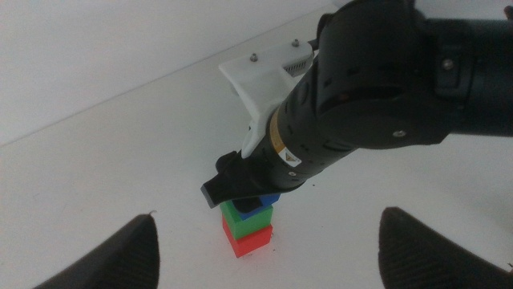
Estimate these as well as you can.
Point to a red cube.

248,238

